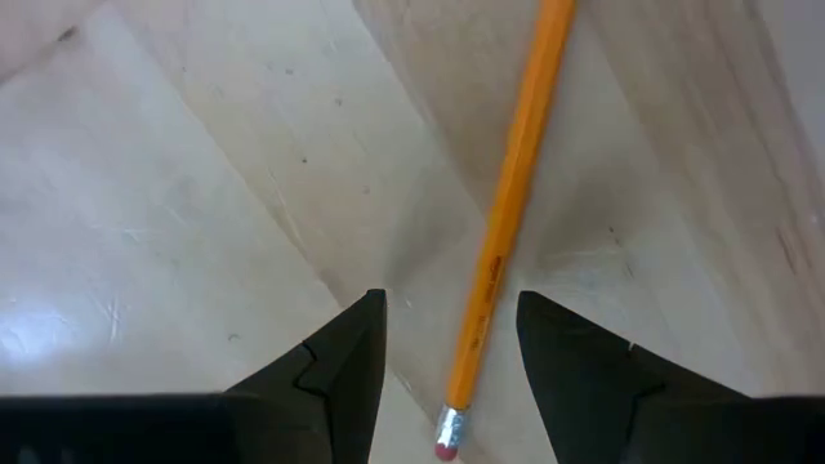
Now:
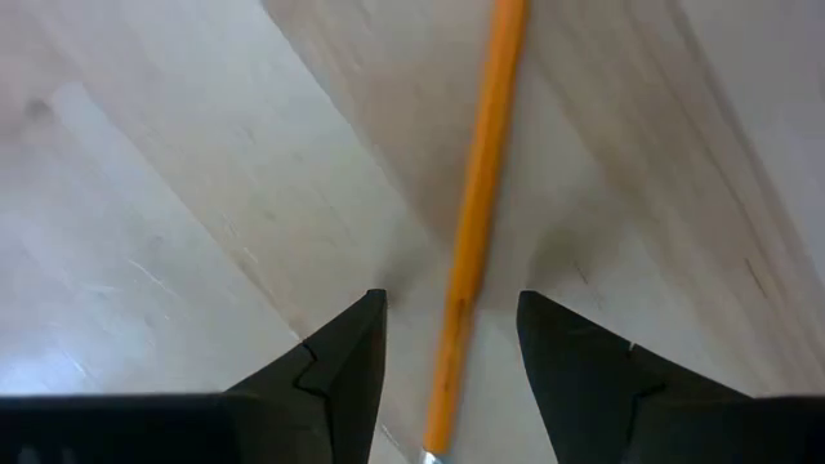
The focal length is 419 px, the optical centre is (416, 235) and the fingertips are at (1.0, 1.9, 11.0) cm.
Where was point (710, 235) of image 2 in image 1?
[746, 206]
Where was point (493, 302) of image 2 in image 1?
[525, 260]
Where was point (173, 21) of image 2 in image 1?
out of view
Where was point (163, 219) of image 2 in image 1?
[195, 161]
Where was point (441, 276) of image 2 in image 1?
[475, 233]
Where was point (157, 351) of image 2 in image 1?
[185, 299]
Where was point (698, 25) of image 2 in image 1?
out of view
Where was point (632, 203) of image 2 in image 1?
[672, 169]
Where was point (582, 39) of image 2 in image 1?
out of view
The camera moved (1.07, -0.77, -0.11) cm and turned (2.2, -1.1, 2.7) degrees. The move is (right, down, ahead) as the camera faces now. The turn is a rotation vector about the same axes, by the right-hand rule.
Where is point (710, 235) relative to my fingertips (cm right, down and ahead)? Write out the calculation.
In image 1: (746, 206)
Lens distortion: small
Corrected for the turn = (746, 206) rotated by (-2.2, 1.1, -2.7) degrees = (757, 206)
Shift in x = 757 - 710 = 47 px
Pixels from centre = 757 - 416 = 341 px
Depth = (focal length * move right - pixels from centre * move ahead) / shift = (419 * 1.07 - 341 * (-0.11)) / 47 = (448.33 - (-37.51)) / 47 = 485.84 / 47 = 10.3 cm
Right of the camera = (x - centre x) * depth / focal length = (710 - 416) * 10.3 / 419 = 7.2 cm
Down from the camera = (y - centre y) * depth / focal length = (235 - 235) * 10.3 / 419 = 0.0 cm
Offset = (right, down, depth) - fingertips = (7.2, 0.0, 10.3) - (1.0, 1.9, 11.0) = (6.2, -1.9, -0.7) cm
Would the fingertips close on that exact spot? no
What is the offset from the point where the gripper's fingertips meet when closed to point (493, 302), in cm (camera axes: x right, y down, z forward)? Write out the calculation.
In image 1: (525, 260)
Lens distortion: small
Corrected for the turn = (525, 260) rotated by (-2.2, 1.1, -2.7) degrees = (535, 271)
Shift in x = 535 - 493 = 42 px
Pixels from centre = 535 - 416 = 119 px
Depth = (focal length * move right - pixels from centre * move ahead) / shift = (419 * 1.07 - 119 * (-0.11)) / 42 = (448.33 - (-13.09)) / 42 = 461.42 / 42 = 11.0 cm
Right of the camera = (x - centre x) * depth / focal length = (493 - 416) * 11.0 / 419 = 2.0 cm
Down from the camera = (y - centre y) * depth / focal length = (302 - 235) * 11.0 / 419 = 1.8 cm
Offset = (right, down, depth) - fingertips = (2.0, 1.8, 11.0) - (1.0, 1.9, 11.0) = (1.0, -0.1, 0.0) cm
Would the fingertips close on that exact spot? yes
